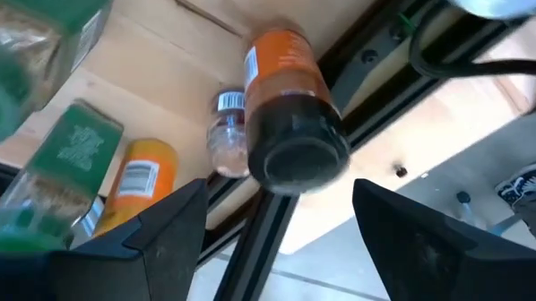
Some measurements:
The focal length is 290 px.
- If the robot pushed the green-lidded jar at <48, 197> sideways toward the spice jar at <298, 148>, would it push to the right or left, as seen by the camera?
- right
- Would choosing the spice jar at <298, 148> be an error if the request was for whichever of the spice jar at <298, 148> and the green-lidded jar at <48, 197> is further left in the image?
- yes
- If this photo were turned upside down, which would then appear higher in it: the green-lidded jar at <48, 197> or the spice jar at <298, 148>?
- the green-lidded jar
